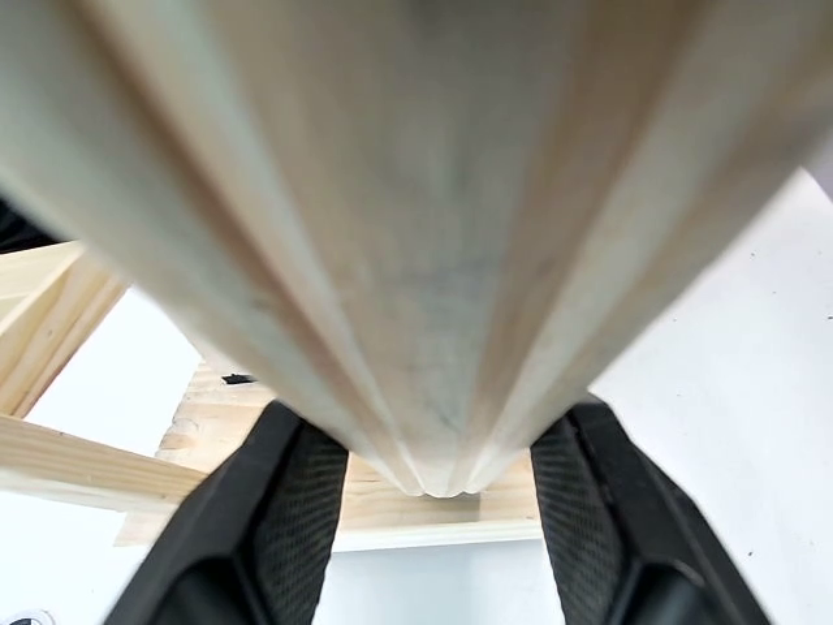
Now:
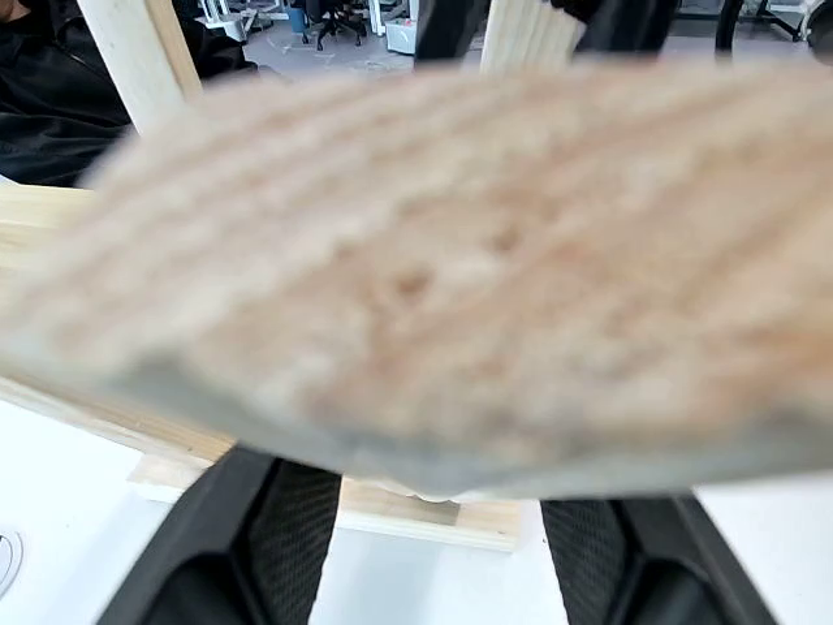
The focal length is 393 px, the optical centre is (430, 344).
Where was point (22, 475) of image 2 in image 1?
[32, 551]
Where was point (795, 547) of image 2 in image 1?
[812, 406]
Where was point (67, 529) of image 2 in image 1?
[92, 590]
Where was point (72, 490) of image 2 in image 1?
[85, 551]
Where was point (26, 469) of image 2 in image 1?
[34, 544]
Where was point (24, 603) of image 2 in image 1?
out of view
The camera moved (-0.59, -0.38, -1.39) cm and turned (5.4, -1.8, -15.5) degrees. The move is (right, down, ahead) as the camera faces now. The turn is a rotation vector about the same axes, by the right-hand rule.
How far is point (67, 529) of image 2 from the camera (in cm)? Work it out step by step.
Same point in image 1: (92, 590)
Lens distortion: small
Without the rotation = (92, 590) rotated by (-5.4, 1.8, 15.5) degrees = (37, 533)
Shift in x = 37 − 67 = -30 px
Pixels from centre = 37 − 430 = -393 px
Depth = (focal length × move right − pixels from centre × move ahead) / shift = (393 × (-0.59) − (-393) × (-1.39)) / (-30) = (-231.87 − 546.27) / (-30) = -778.14 / (-30) = 25.9 cm
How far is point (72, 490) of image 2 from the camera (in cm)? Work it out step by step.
Same point in image 1: (85, 551)
Lens distortion: small
Without the rotation = (85, 551) rotated by (-5.4, 1.8, 15.5) degrees = (44, 491)
Shift in x = 44 − 72 = -28 px
Pixels from centre = 44 − 430 = -386 px
Depth = (focal length × move right − pixels from centre × move ahead) / shift = (393 × (-0.59) − (-386) × (-1.39)) / (-28) = (-231.87 − 536.54) / (-28) = -768.41 / (-28) = 27.4 cm
